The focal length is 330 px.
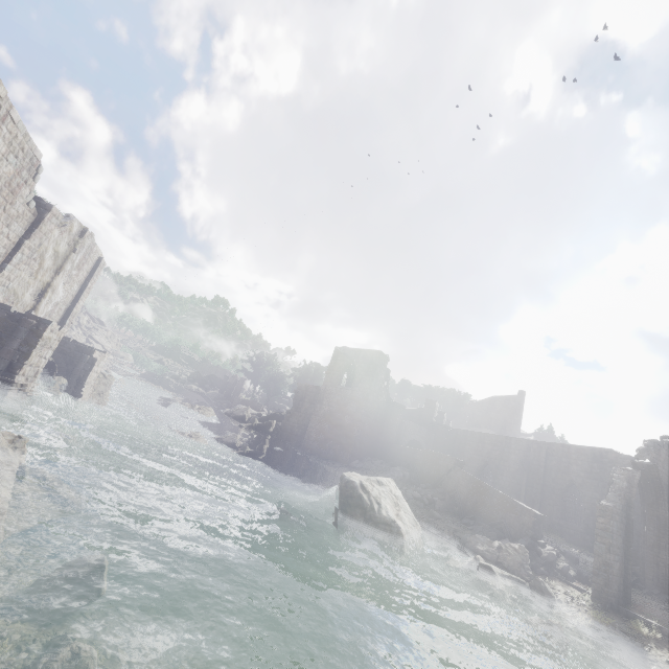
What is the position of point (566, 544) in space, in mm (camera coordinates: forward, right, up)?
(21875, 15142, -13706)

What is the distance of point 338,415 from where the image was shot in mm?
32875

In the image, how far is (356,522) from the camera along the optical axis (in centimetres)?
1396

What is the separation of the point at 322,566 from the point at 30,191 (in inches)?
830

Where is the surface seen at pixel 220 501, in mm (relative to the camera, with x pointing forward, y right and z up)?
(15930, -5451, -7940)

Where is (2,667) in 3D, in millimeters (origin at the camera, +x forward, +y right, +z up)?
(4324, -4290, -4304)

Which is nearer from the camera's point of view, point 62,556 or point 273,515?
point 62,556

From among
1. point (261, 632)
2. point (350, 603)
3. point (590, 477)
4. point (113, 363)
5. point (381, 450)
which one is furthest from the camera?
point (113, 363)

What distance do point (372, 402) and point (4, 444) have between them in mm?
27502

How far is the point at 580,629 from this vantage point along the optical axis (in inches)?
464

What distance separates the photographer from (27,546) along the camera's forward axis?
6.68 metres

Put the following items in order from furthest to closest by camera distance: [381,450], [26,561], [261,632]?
[381,450], [261,632], [26,561]

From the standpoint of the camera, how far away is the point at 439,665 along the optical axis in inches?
355

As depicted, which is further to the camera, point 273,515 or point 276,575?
point 273,515

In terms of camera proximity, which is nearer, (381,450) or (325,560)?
(325,560)

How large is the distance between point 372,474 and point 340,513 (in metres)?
13.6

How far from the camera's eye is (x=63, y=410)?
18.1 m

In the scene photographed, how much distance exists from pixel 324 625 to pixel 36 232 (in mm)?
21285

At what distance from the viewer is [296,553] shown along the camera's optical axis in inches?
503

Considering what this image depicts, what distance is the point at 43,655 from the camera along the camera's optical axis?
14.8 feet

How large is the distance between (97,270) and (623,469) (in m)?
35.6

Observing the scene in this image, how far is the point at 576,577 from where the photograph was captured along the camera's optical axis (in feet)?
50.4

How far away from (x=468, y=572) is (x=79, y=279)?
3029 centimetres
